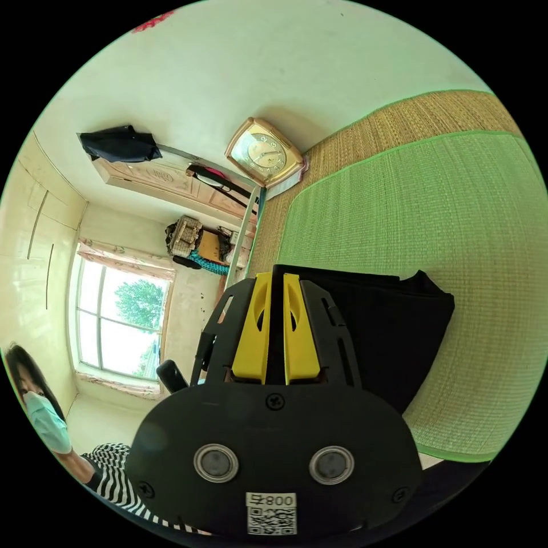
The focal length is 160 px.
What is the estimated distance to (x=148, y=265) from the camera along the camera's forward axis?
2417mm

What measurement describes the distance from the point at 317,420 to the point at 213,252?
265.8 cm

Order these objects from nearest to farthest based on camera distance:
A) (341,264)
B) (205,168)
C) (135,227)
(341,264)
(205,168)
(135,227)

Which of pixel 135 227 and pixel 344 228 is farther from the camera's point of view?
pixel 135 227

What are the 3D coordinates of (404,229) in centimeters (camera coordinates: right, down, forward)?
(31.4, -12.0, 30.7)

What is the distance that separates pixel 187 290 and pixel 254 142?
2.910 meters

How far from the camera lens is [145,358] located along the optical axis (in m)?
2.530

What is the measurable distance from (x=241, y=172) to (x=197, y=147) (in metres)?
0.369

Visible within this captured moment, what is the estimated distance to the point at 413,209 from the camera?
288 millimetres

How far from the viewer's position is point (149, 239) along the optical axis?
2410mm

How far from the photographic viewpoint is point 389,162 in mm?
340

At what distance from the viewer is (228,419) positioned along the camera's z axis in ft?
0.126

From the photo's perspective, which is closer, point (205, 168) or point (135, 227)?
point (205, 168)

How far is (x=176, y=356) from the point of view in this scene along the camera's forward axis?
2764mm

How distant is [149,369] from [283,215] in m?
4.070

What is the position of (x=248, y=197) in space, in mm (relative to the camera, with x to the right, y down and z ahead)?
(-221, -639, 1171)

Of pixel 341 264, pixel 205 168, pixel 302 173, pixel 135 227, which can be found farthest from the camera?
pixel 135 227

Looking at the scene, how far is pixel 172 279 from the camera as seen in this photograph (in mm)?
2703

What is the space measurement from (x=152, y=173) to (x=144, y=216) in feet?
5.323

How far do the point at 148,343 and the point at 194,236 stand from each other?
2.518 m

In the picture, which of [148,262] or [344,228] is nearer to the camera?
[344,228]

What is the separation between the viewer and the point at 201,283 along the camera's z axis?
9.893ft

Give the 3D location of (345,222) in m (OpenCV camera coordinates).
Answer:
(0.221, -0.180, 0.469)
